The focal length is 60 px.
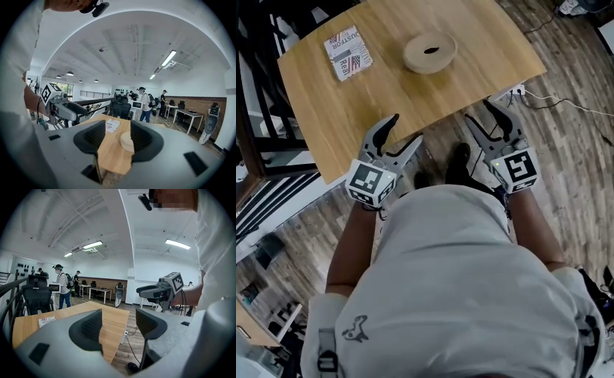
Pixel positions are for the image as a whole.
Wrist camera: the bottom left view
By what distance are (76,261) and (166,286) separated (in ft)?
22.131

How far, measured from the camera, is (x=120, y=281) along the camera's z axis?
11.523 feet

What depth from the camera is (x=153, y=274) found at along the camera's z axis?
9.533 ft

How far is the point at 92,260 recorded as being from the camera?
4072 mm

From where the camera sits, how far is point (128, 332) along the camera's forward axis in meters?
1.105

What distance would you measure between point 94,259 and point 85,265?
1.017 metres

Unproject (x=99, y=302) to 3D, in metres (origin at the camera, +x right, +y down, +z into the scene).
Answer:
(-1.076, 1.119, 2.955)

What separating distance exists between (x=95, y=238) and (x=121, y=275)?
2.577 metres

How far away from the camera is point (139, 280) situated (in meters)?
3.116

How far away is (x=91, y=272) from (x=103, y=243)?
2.365m

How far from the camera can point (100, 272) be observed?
3.872 m

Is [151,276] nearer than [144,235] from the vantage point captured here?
No

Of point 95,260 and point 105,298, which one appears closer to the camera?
point 105,298

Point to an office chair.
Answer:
(37,296)

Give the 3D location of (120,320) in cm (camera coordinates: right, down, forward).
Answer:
(2.6, 42.8, 55.1)

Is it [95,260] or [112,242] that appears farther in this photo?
[95,260]

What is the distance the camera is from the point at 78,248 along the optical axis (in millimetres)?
2394

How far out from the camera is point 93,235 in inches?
85.58
